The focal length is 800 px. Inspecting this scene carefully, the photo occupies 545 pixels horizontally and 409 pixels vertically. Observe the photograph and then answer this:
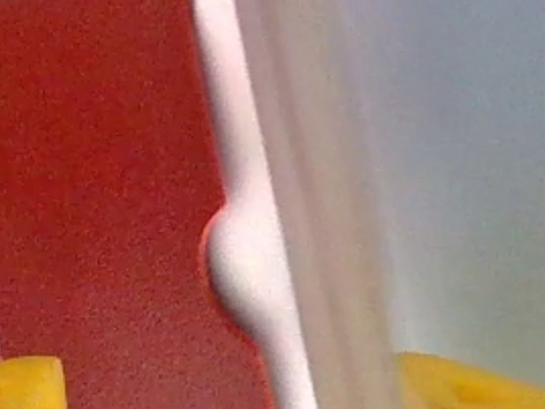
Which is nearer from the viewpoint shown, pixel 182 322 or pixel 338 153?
pixel 338 153

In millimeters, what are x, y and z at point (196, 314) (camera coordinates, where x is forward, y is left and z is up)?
(130, 12, -17)

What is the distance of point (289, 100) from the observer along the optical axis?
10.9 centimetres

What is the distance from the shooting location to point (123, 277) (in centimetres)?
13.4

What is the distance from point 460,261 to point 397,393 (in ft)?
0.077

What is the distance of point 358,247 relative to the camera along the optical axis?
0.112 m

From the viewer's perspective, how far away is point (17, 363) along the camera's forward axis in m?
0.089

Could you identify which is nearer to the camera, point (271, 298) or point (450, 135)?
point (450, 135)

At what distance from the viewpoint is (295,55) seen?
106mm

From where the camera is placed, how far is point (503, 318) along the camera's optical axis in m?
0.107

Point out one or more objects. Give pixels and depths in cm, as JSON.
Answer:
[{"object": "holder", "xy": [90, 218], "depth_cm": 13.3}]

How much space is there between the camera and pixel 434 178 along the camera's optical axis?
104 mm

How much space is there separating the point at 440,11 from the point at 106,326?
7.9 centimetres

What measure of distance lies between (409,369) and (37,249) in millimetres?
77

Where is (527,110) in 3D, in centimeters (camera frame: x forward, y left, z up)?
(9.4, -3.0, 1.1)

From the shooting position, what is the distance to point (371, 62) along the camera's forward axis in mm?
103
